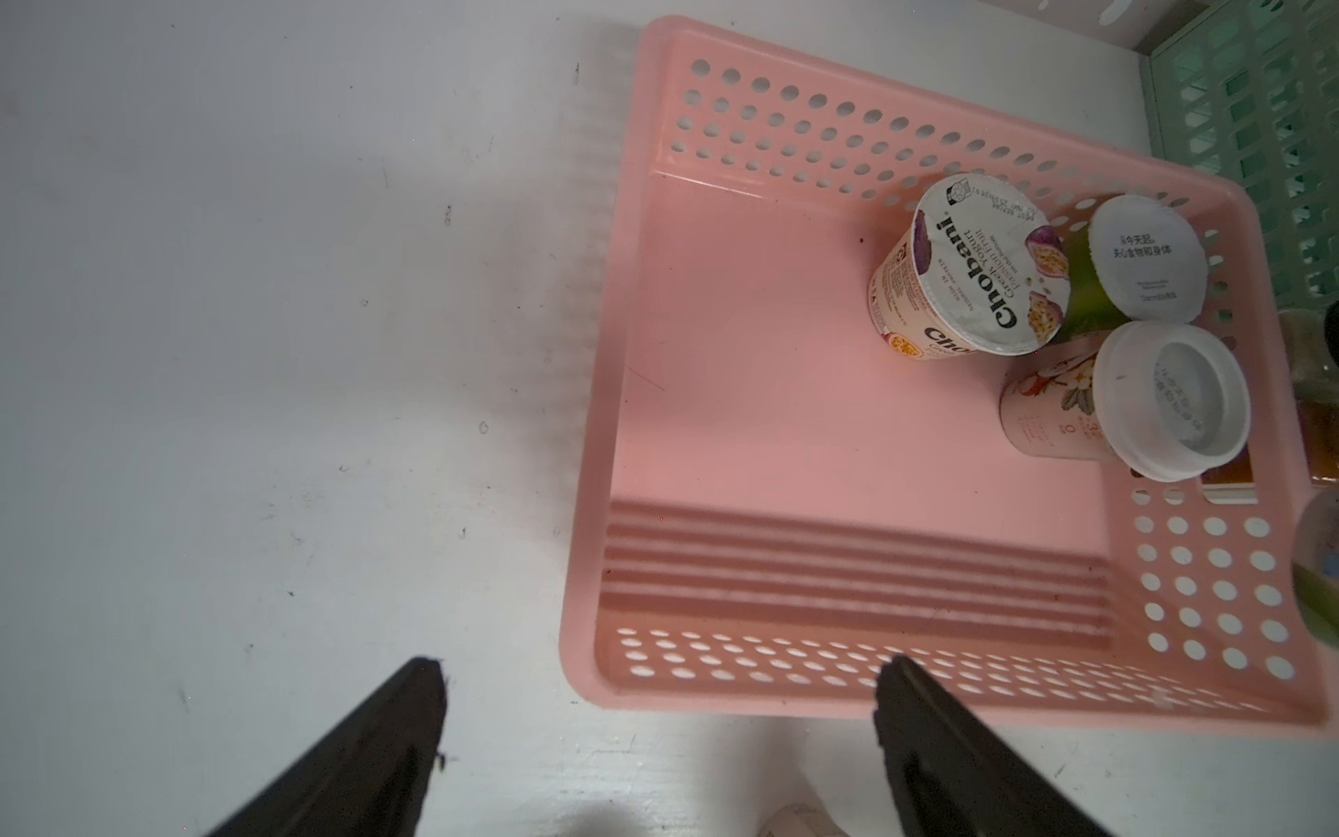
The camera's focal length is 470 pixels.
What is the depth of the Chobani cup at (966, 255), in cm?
24.6
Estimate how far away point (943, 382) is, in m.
0.29
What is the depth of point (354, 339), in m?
0.23
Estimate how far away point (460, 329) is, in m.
0.24
